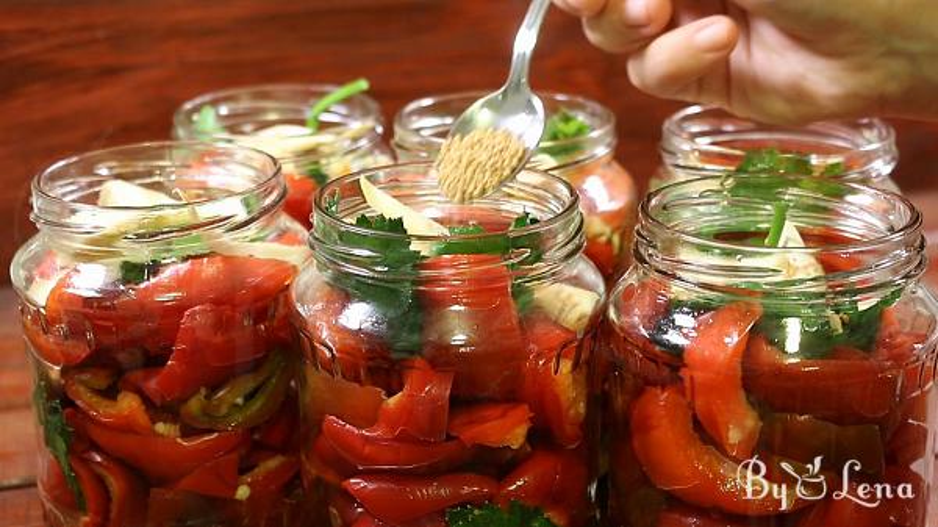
How long do you think the screw thread on jar neck located at column 741, row 222 is? In m, please. Roughly is fine.
0.08
Work out how far the glass jar located at column 552, row 158 is from the camera's viewpoint. In m, please. Roughly is fine.
0.64
What is the true 3D distance from the screw thread on jar neck located at column 741, row 222 to the glass jar located at column 552, row 158? In m, please. Roughly is fine.
0.09
